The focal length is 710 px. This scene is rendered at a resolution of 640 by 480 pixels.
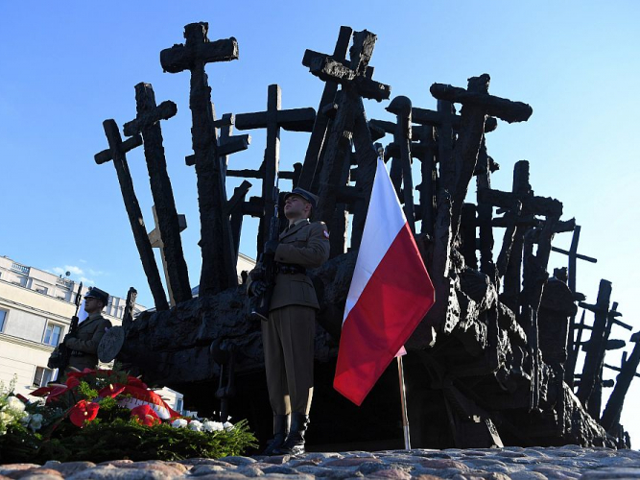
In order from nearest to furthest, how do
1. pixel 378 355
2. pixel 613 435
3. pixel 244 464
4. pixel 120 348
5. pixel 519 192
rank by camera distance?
pixel 244 464, pixel 378 355, pixel 120 348, pixel 519 192, pixel 613 435

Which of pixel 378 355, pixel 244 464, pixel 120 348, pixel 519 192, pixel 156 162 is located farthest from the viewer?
pixel 519 192

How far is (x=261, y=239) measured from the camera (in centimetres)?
1049

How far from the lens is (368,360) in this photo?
6078 mm

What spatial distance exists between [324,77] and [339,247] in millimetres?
2728

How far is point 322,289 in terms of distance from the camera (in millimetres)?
7126

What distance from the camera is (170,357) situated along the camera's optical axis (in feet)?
27.9

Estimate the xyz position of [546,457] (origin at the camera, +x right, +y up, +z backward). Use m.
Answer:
(1.45, -1.39, -4.59)

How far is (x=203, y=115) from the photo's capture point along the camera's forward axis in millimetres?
8924

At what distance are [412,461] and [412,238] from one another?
2810 millimetres

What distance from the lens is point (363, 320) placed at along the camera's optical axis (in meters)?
6.20

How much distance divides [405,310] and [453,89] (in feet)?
10.1

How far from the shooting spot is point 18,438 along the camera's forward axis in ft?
13.1

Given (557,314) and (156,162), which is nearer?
(156,162)

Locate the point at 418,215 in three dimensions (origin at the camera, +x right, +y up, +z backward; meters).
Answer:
(1.35, 0.33, -9.77)

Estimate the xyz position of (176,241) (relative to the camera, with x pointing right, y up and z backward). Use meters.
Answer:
(-1.87, -0.02, -9.25)

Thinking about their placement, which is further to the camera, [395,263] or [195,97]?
[195,97]

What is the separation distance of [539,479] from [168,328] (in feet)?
19.8

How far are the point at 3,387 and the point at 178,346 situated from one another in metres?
4.12

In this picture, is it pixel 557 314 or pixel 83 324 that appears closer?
pixel 83 324

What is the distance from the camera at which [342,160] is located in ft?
27.4

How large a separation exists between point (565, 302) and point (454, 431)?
5.36 metres

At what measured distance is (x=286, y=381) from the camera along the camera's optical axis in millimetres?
5497
